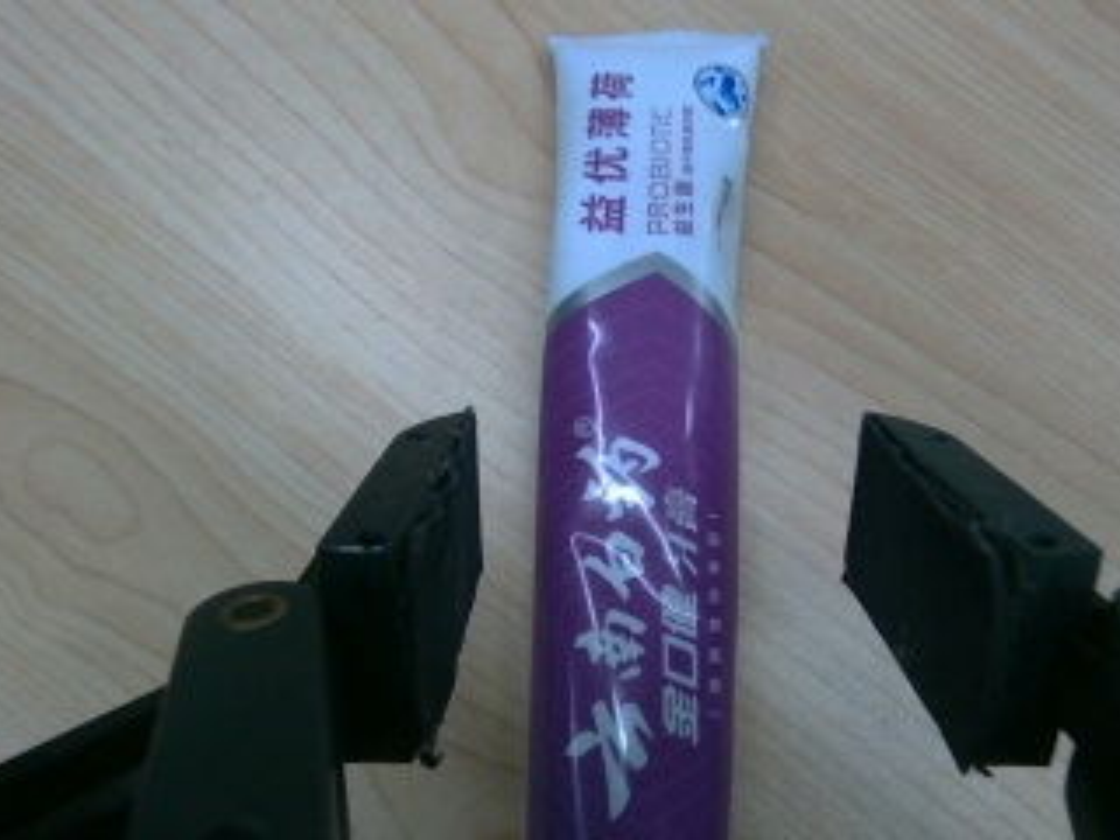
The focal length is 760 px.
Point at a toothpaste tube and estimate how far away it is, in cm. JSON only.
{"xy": [649, 435], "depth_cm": 10.3}
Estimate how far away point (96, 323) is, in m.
0.146
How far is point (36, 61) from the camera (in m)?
0.160
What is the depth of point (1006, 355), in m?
0.154
